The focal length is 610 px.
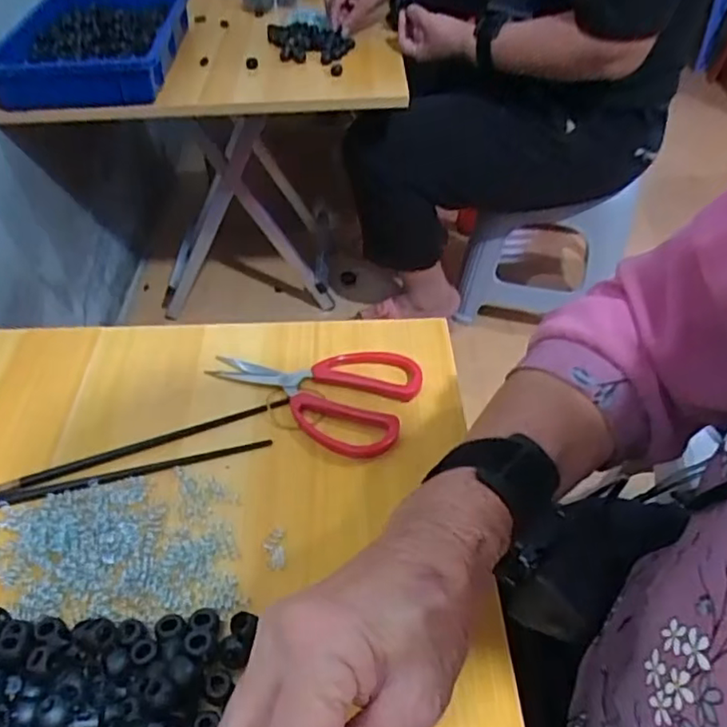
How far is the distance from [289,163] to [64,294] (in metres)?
0.59

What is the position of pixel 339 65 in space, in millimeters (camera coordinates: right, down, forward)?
(-43, -438, 988)

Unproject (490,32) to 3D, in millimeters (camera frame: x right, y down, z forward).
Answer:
(174, -461, 965)

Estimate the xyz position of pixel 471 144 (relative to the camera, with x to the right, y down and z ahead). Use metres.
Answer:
(0.166, -0.340, 1.054)

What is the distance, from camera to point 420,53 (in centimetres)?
99.7

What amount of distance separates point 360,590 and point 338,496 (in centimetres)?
17.7

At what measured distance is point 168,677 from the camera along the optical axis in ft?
0.92

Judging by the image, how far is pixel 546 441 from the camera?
30.0 centimetres

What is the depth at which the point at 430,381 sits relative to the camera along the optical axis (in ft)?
1.58

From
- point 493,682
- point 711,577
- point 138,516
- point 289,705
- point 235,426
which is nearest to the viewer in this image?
point 289,705

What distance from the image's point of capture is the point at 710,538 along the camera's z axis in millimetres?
285

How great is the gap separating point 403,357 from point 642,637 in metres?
0.26

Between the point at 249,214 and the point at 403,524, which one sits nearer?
the point at 403,524

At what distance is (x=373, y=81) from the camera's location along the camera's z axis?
103.0cm

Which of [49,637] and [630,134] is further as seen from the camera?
[630,134]

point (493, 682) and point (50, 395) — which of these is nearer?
point (493, 682)

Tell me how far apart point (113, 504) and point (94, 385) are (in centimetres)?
12.7

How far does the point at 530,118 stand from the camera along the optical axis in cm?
102.2

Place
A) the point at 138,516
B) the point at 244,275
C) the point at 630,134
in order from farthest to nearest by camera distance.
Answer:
the point at 244,275 → the point at 630,134 → the point at 138,516

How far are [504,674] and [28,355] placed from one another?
44.3cm

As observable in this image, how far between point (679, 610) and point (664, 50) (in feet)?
2.97

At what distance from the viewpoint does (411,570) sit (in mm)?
241

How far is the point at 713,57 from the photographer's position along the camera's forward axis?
7.403ft
